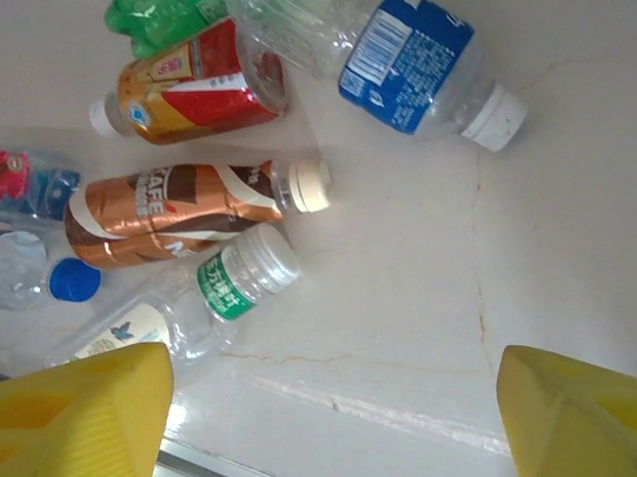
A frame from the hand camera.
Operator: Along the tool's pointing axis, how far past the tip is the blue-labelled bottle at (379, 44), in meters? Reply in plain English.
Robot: The forward distance from the fingertips along the approach axis to the blue-labelled bottle at (379, 44) is 0.157 meters.
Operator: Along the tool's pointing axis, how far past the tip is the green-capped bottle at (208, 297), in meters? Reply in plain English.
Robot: The forward distance from the fingertips along the approach axis to the green-capped bottle at (208, 297) is 0.142 meters.
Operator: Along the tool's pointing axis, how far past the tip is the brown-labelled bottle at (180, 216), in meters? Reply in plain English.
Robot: The forward distance from the fingertips along the approach axis to the brown-labelled bottle at (180, 216) is 0.166 meters.
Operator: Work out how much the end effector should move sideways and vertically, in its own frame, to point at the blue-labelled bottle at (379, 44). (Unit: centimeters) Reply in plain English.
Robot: The sideways and vertical offset from the gripper's axis to the blue-labelled bottle at (379, 44) is 2.0 centimeters to the right and 4.1 centimeters up.
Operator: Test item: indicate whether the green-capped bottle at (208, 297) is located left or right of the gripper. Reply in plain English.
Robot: In the photo, the green-capped bottle at (208, 297) is found to the left of the gripper.
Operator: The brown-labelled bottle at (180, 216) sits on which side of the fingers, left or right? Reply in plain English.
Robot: To grasp the brown-labelled bottle at (180, 216), the jaws have to slide left.
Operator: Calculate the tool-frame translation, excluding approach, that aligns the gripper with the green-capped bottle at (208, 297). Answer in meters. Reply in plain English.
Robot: The in-plane displacement from the gripper axis to the green-capped bottle at (208, 297) amounts to 0.072 meters to the left and 0.095 meters down.
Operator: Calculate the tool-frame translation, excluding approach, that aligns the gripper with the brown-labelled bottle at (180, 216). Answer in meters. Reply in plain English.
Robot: In the gripper frame, pointing the fingers straight at the brown-labelled bottle at (180, 216) calls for a shift of 0.089 meters to the left and 0.055 meters down.
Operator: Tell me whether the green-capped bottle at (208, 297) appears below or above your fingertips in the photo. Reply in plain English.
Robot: The green-capped bottle at (208, 297) appears above the fingertips in the photo.
